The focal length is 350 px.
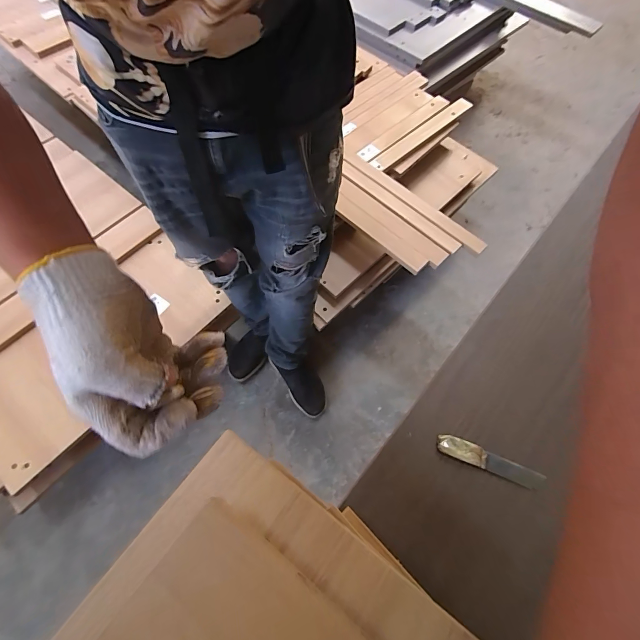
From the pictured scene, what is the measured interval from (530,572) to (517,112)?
73.72 inches

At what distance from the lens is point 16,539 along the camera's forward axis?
860 millimetres

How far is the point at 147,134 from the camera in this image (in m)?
0.474

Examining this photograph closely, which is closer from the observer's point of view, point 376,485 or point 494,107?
point 376,485

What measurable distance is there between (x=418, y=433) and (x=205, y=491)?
0.244m

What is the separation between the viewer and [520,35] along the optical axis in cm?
171.1

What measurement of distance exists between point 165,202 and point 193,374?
412mm

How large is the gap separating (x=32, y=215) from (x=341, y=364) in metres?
0.883

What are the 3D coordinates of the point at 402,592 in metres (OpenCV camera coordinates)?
(0.039, 0.128, 0.166)

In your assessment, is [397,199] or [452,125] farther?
[452,125]

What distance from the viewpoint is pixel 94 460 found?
3.080 ft

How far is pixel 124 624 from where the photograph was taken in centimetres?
13.1

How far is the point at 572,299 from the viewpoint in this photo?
1.436 ft

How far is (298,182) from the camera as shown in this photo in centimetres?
55.5

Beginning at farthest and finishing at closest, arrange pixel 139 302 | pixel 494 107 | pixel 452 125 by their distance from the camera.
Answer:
pixel 494 107
pixel 452 125
pixel 139 302

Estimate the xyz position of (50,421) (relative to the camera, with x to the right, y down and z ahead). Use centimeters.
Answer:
(-61.1, 23.1, 80.1)

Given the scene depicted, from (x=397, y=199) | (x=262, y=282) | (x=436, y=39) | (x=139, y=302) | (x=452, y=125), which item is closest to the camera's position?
(x=139, y=302)

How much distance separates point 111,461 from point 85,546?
7.65 inches

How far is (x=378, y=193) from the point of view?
941 millimetres

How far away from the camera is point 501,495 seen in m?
0.344

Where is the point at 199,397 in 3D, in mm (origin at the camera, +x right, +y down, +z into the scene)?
(-93, 60, 272)

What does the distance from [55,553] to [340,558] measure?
1025mm
